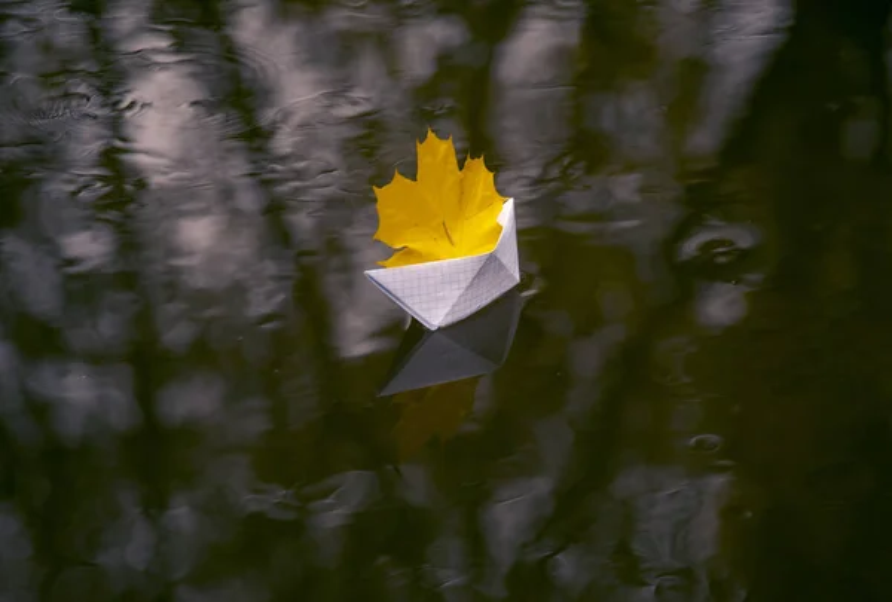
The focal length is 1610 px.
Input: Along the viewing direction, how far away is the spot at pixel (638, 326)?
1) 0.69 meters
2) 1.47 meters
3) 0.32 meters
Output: 2
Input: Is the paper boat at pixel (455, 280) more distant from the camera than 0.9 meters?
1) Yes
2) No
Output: 1
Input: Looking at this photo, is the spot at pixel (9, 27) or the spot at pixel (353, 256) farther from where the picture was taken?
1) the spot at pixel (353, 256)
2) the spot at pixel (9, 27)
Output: 2
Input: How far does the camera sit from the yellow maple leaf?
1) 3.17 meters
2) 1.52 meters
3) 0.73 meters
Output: 2
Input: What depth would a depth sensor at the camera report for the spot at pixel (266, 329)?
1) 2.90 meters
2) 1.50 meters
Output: 2
